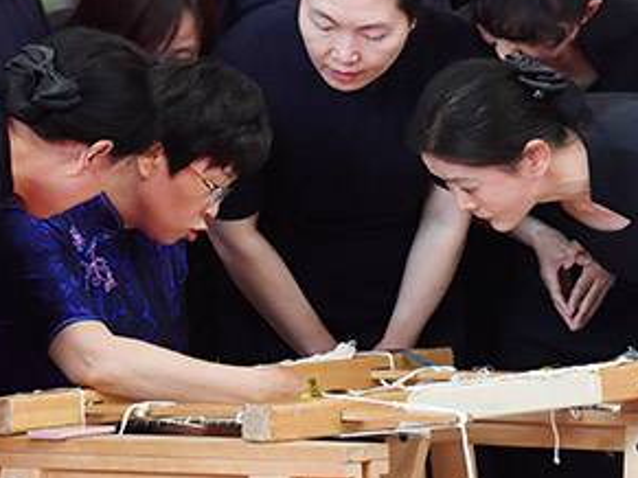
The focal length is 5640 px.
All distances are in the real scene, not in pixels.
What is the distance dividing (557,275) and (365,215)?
292 mm

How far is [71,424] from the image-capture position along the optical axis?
21.0 ft

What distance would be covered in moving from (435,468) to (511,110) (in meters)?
0.79

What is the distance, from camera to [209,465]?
6165 millimetres

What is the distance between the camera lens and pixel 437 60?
24.2 ft

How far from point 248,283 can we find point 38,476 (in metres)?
1.12

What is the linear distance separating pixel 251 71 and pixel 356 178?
0.20m

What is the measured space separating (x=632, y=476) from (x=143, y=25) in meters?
1.08

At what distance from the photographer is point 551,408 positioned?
6.34m

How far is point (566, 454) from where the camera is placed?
746 centimetres

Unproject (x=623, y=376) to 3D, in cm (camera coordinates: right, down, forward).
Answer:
(34, 15, 637)

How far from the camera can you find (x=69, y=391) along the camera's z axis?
6438 mm

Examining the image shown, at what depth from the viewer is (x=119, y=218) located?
6.95 m

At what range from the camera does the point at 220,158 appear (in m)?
6.56

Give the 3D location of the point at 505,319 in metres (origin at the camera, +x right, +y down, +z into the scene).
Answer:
(0.25, 0.11, 7.63)

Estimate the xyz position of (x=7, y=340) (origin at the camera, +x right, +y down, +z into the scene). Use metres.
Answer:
(-0.38, 0.12, 6.84)

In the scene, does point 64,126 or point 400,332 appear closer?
point 64,126

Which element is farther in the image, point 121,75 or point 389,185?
point 389,185

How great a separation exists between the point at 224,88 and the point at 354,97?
0.77m

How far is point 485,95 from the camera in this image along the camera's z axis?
21.6 feet
